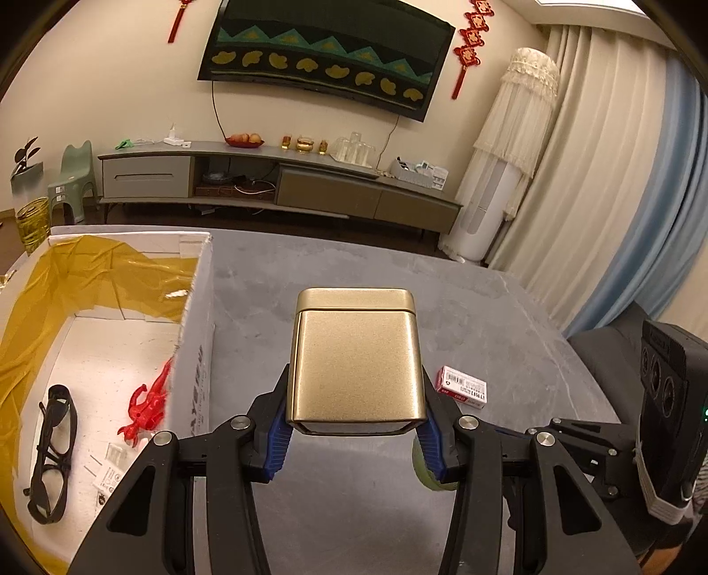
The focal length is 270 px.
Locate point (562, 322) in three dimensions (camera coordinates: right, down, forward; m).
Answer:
(1.264, 0.129, 1.306)

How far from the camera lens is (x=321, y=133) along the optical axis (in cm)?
137.1

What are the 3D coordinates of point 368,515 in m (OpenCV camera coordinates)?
(0.011, 0.169, 0.168)

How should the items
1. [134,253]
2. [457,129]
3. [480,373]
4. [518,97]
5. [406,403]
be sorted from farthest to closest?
[457,129]
[518,97]
[480,373]
[134,253]
[406,403]

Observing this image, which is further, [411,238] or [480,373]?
[411,238]

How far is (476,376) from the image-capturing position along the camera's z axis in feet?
1.106

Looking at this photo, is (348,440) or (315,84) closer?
(348,440)

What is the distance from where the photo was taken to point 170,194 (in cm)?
107.7

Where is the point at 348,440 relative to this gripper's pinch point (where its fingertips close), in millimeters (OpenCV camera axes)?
(-5, 89, 91)

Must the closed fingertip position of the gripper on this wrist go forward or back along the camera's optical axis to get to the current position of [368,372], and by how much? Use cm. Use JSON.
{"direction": "back", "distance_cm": 4.7}

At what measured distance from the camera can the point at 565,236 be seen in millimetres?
1277

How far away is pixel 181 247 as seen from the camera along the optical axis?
0.690 ft

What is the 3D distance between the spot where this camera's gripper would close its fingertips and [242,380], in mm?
154

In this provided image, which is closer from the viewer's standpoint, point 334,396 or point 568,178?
point 334,396

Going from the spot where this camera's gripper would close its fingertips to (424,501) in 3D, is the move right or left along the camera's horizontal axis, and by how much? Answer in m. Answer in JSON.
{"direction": "right", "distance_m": 0.062}

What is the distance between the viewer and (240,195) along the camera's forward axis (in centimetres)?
125.2

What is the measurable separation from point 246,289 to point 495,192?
64.71 inches

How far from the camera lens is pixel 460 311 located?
1.489 ft

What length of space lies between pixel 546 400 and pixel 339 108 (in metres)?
1.631

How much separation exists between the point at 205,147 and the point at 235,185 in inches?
10.64

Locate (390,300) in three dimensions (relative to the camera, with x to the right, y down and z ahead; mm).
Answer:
(13, 0, 97)

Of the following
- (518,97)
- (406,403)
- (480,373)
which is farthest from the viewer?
(518,97)

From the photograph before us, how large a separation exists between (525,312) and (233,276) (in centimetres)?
59.2

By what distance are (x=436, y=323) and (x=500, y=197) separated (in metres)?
1.508

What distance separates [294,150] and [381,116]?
22.07 inches

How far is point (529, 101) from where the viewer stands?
1050mm

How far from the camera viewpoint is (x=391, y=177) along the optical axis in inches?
60.23
